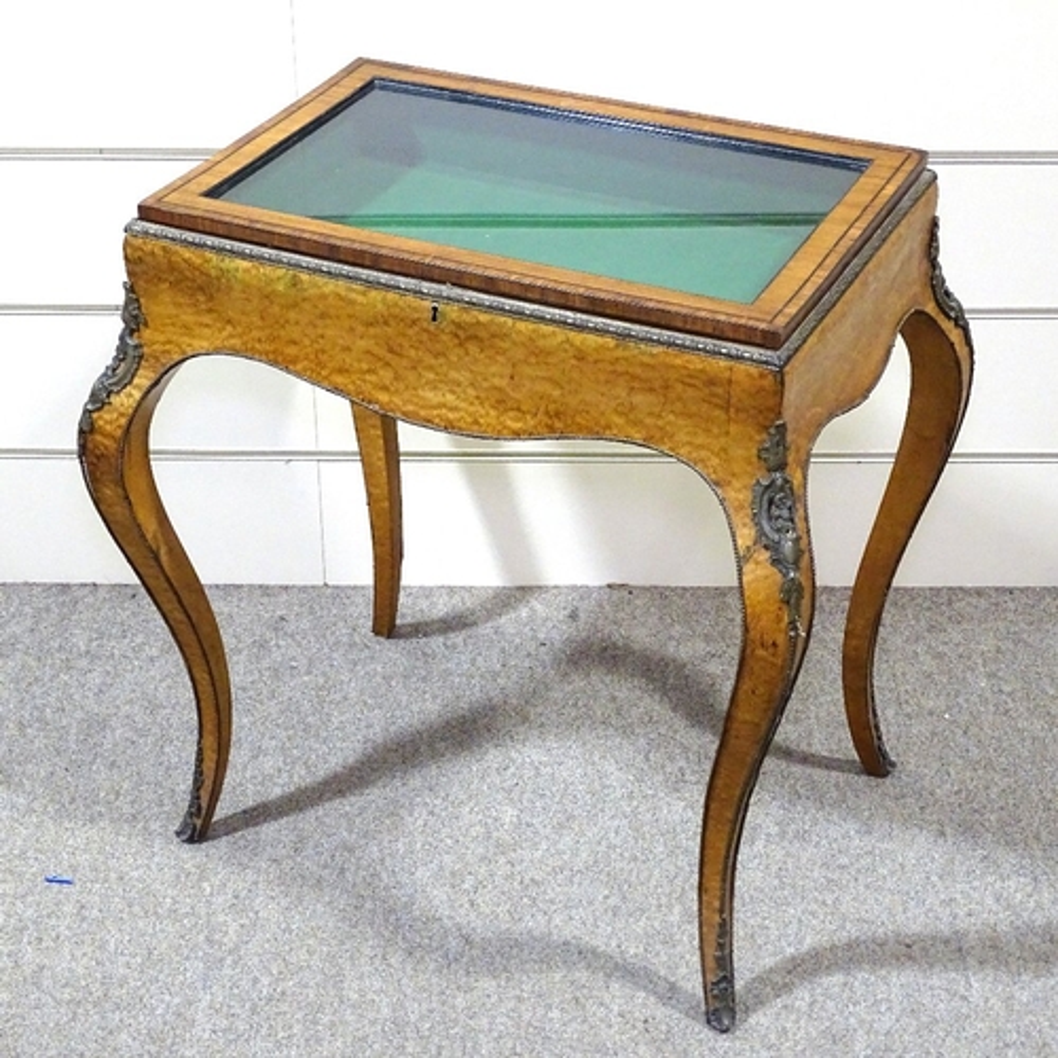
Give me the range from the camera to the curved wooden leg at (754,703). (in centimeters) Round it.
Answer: 222 cm.
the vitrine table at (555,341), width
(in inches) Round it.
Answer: 27 in.
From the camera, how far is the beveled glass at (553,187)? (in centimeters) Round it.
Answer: 233 cm.
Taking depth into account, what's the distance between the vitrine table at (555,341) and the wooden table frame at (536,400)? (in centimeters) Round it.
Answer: 6 cm.
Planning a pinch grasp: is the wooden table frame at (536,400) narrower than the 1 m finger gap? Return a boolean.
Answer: True
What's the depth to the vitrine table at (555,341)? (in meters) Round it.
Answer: 2.14 m.
